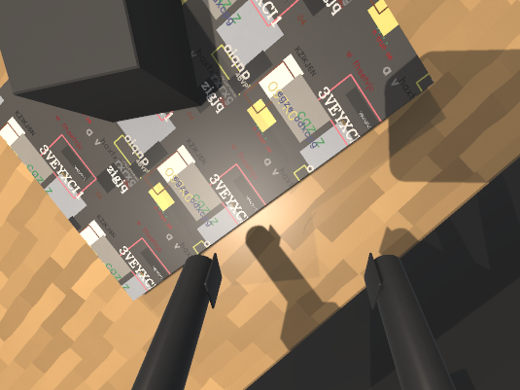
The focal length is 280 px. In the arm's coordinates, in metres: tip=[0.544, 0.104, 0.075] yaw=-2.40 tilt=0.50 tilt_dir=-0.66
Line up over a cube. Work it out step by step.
Cube: pixel (97, 54)
Going straight down, the gripper lands at: (299, 242)
Gap right in the image ≈ -0.063 m
Gap up in the image ≈ 0.076 m
Image right, in the arm's axes = (cos(yaw), sin(yaw)) = (cos(-2.40), sin(-2.40)) = (-0.737, -0.675)
Image up, in the arm's axes = (-sin(yaw), cos(yaw)) = (0.675, -0.737)
Move = gap right × image right + gap up × image up = -0.063 × (-0.737, -0.675) + 0.076 × (0.675, -0.737) = (0.098, -0.013) m
New position = tip + move = (0.544, 0.104) + (0.098, -0.013) = (0.642, 0.091) m
Length of the move = √(0.098² + (-0.013)²) = 0.099 m
Lined up to begin with (within 0.02 m)? 0.099 ≥ 0.02, so no
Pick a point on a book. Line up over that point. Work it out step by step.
Book: pixel (223, 147)
Going straight down, the gripper lands at: (299, 242)
Gap right in the image ≈ -0.039 m
Gap up in the image ≈ 0.051 m
Image right, in the arm's axes = (cos(yaw), sin(yaw)) = (cos(-2.40), sin(-2.40)) = (-0.737, -0.675)
Image up, in the arm's axes = (-sin(yaw), cos(yaw)) = (0.675, -0.737)
Move = gap right × image right + gap up × image up = -0.039 × (-0.737, -0.675) + 0.051 × (0.675, -0.737) = (0.063, -0.011) m
New position = tip + move = (0.544, 0.104) + (0.063, -0.011) = (0.607, 0.093) m
Length of the move = √(0.063² + (-0.011)²) = 0.064 m
Lined up to begin with (within 0.02 m)? 0.064 ≥ 0.02, so no
